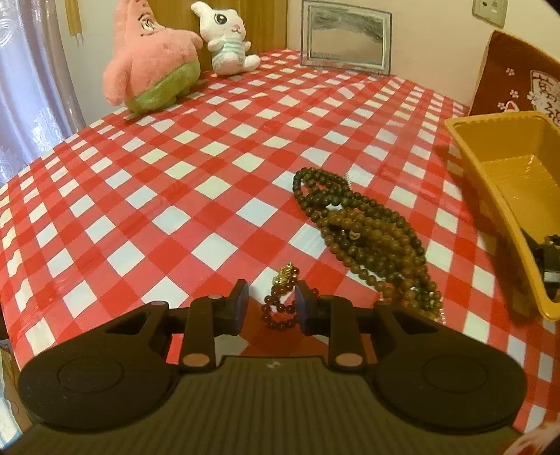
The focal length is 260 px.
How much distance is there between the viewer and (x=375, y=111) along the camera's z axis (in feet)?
1.262

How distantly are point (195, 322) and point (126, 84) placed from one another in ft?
1.275

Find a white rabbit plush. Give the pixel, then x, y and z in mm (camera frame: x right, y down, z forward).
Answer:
(228, 39), at (-90, -365, 424)

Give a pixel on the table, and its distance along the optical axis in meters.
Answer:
(158, 196), 0.244 meters

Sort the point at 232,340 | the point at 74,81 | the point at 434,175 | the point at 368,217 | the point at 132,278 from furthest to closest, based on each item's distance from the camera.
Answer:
the point at 74,81 > the point at 434,175 > the point at 368,217 > the point at 132,278 > the point at 232,340

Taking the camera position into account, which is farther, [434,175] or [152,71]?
[152,71]

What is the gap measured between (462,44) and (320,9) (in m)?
0.351

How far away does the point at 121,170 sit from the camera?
274mm

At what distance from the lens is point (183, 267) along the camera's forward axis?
19.0cm

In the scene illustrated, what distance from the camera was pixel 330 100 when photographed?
40.0 cm

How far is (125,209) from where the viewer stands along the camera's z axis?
0.757 feet

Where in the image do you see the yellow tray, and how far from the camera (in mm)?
(490, 168), 267 mm

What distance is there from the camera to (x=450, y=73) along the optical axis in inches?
17.83

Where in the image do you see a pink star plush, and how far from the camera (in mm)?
[151, 60], 308 mm

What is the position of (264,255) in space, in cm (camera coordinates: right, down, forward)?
(-0.7, 2.6, 20.1)

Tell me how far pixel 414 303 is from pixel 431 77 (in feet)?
2.047

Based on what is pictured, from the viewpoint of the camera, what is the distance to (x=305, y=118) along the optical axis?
35.3 centimetres

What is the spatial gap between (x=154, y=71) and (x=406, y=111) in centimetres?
43.2

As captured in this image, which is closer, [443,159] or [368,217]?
[368,217]

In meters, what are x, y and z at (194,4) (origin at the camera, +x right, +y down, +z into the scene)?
(-0.166, -0.457, 0.387)

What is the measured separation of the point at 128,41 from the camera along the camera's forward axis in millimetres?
291
